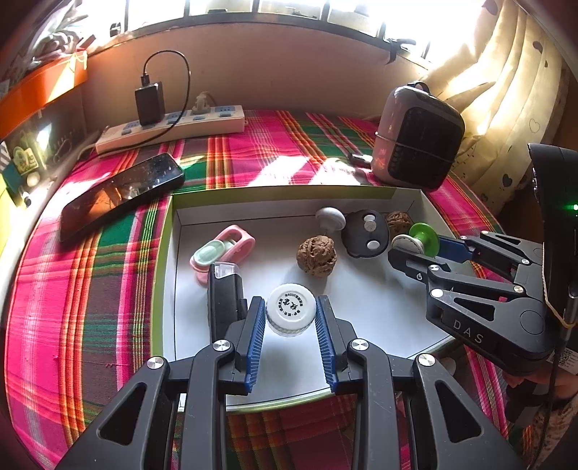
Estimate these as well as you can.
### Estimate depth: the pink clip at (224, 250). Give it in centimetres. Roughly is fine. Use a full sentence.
From where the picture was taken, the pink clip at (224, 250) is about 14 cm away.

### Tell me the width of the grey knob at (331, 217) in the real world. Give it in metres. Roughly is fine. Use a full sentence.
The real-world width of the grey knob at (331, 217) is close to 0.02 m.

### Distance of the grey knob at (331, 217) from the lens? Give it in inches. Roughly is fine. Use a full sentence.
Relative to the camera, the grey knob at (331, 217) sits at a depth of 7 in.

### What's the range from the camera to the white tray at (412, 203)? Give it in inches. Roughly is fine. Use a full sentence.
The white tray at (412, 203) has a depth from the camera of 9 in.

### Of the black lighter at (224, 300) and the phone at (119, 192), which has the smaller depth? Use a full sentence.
Between the black lighter at (224, 300) and the phone at (119, 192), the one more in the foreground is the black lighter.

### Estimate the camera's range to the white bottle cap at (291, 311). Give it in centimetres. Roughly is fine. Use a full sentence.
From where the picture was taken, the white bottle cap at (291, 311) is about 11 cm away.

